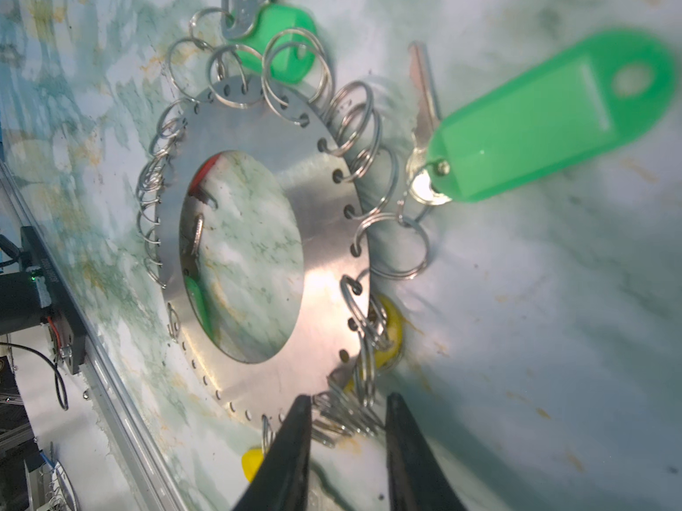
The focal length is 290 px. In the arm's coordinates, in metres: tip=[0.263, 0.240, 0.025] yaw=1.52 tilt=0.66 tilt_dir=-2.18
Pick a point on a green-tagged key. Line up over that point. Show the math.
Green-tagged key: pixel (593, 98)
Where the gripper would land: (353, 398)
Offset right in the picture ≈ 0.056 m
Offset up in the picture ≈ 0.082 m
Picture right, in the arm's axes = (cos(yaw), sin(yaw)) = (cos(1.52), sin(1.52)) = (0.051, 0.999)
Picture up, in the arm's axes = (-sin(yaw), cos(yaw)) = (-0.999, 0.051)
Move = offset right × picture right + offset up × picture up = 0.056 × (0.051, 0.999) + 0.082 × (-0.999, 0.051) = (-0.079, 0.060) m
Target = tip + move = (0.263, 0.240) + (-0.079, 0.060) = (0.184, 0.300) m
Distance to move = √((-0.079)² + 0.060²) = 0.099 m
Lined up to begin with (within 0.02 m)? 0.099 ≥ 0.02, so no
